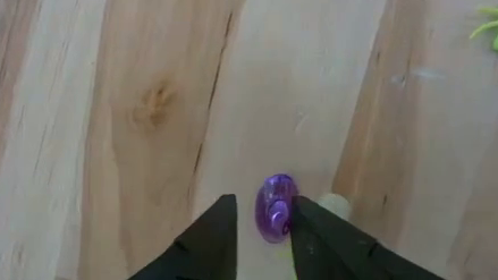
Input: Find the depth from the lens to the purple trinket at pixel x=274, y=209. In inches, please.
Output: It's about 4.9 inches away.
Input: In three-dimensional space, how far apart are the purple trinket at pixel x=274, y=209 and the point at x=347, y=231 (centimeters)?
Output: It comes to 4.5 centimeters.
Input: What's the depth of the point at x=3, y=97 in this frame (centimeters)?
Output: Somewhere near 11.9 centimeters.
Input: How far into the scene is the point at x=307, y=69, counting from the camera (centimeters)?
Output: That's 12.0 centimeters.
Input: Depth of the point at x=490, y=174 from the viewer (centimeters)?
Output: Close to 12.7 centimeters.
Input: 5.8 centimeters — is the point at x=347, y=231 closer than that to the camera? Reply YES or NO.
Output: NO
